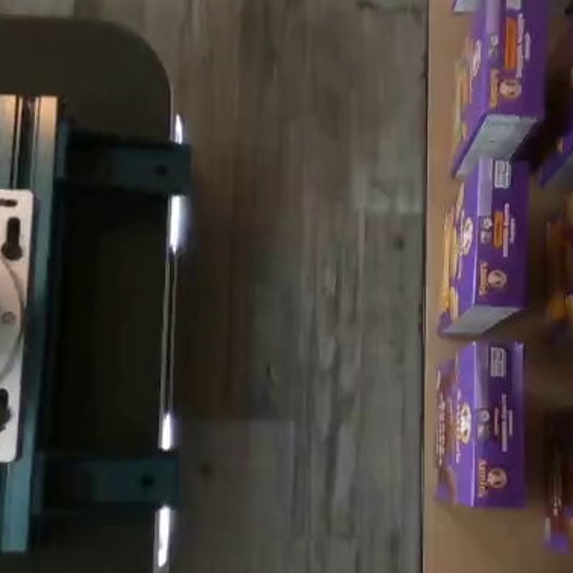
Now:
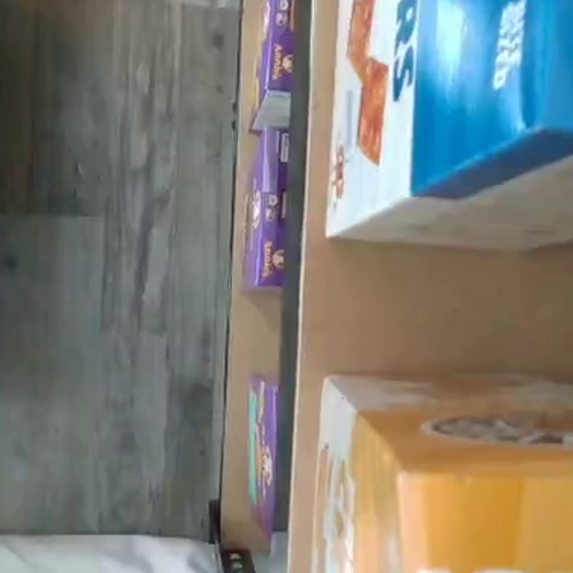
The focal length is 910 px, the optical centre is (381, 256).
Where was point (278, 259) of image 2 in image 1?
[494, 479]
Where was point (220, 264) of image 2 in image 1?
[406, 465]
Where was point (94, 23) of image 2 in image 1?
[285, 232]
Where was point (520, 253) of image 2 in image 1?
out of view
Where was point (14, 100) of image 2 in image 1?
[212, 308]
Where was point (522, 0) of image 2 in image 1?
out of view
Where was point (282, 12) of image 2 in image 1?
[487, 230]
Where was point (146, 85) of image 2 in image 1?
[332, 288]
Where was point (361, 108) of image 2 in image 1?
out of view
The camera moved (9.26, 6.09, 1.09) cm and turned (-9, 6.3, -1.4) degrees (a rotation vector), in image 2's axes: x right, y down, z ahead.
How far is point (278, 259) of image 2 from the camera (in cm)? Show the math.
Match in image 1: (494, 479)
Lens distortion: small
Without the rotation = (494, 479) rotated by (9, -6.3, 1.4) degrees = (388, 332)
Disparity in x = 388 - 278 = 110 px
Pixels from centre = 388 - 381 = 7 px
Depth = (focal length * move right - pixels from centre * move ahead) / disparity = (910 * 9.26 - 7 * 1.09) / 110 = (8426.6 - 7.63) / 110 = 8418.97 / 110 = 76.5 cm
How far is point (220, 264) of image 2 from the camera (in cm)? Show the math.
Match in image 1: (406, 465)
Lens distortion: small
Without the rotation = (406, 465) rotated by (9, -6.3, 1.4) degrees = (303, 318)
Disparity in x = 303 - 220 = 83 px
Pixels from centre = 303 - 381 = -78 px
Depth = (focal length * move right - pixels from centre * move ahead) / disparity = (910 * 9.26 - (-78) * 1.09) / 83 = (8426.6 - (-85.02)) / 83 = 8511.62 / 83 = 102.5 cm
